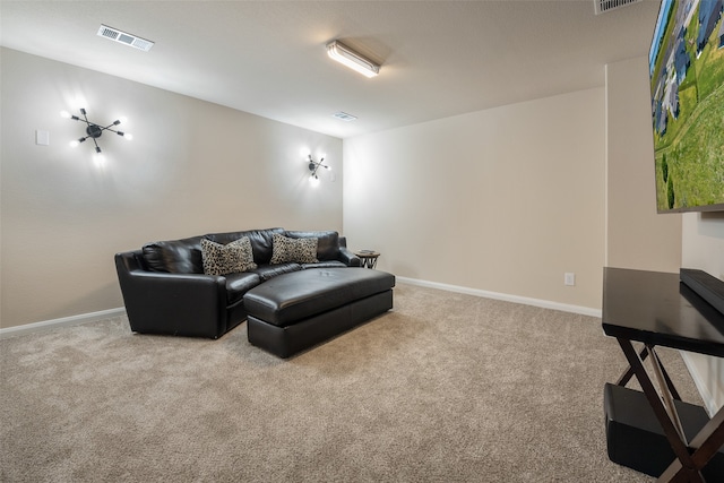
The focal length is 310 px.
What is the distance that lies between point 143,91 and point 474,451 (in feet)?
14.4

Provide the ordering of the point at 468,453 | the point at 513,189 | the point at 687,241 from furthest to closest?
the point at 513,189 > the point at 687,241 > the point at 468,453

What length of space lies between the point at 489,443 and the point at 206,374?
5.90 ft

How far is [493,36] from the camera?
240cm

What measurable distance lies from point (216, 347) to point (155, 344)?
21.5 inches

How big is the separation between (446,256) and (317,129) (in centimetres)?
294

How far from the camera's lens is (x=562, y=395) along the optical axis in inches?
73.0

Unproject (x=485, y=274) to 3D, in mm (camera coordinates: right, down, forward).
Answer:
(1667, 442, 4156)

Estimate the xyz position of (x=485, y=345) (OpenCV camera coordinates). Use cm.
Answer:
(104, 87, 258)

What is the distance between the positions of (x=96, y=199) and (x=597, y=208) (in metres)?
5.25

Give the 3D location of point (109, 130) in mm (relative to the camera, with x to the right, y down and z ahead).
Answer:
(-2608, -1144, 3186)

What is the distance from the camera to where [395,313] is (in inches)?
133

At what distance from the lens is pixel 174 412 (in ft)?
5.65

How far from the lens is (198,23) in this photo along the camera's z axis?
7.37ft

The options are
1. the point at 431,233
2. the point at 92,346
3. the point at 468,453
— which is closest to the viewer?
the point at 468,453

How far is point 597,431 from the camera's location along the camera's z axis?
153 centimetres

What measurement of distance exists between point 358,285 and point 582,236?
2.58 m

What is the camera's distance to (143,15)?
2166mm

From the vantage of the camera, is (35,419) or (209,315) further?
(209,315)

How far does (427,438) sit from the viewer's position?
1.51 m

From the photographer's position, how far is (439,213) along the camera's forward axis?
4543mm

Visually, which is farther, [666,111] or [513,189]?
[513,189]

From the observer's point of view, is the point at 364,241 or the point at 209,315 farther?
the point at 364,241
